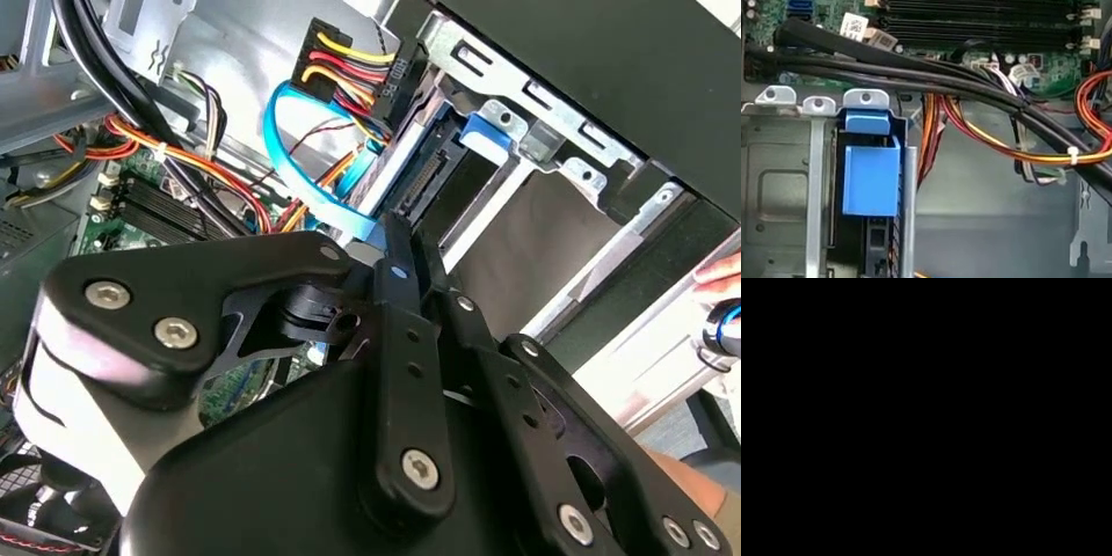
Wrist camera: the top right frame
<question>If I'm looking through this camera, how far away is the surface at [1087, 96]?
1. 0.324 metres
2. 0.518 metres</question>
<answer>1</answer>
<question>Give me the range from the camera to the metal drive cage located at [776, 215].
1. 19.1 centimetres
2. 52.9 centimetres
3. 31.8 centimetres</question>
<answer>3</answer>
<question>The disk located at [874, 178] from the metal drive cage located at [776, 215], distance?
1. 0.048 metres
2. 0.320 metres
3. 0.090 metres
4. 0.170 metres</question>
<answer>4</answer>
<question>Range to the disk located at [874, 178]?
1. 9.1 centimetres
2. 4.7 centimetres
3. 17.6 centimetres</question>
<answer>3</answer>
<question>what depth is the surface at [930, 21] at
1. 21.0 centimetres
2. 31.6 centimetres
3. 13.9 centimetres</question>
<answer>2</answer>
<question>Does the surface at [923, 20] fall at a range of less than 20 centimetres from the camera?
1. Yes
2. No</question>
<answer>2</answer>
